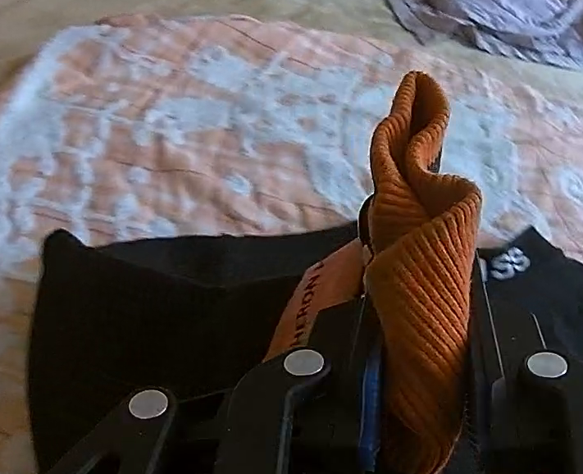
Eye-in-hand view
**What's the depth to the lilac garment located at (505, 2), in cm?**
69.3

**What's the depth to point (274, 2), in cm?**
64.2

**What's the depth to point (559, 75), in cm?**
68.0

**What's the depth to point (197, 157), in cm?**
39.8

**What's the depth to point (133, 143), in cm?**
39.3

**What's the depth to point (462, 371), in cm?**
8.5

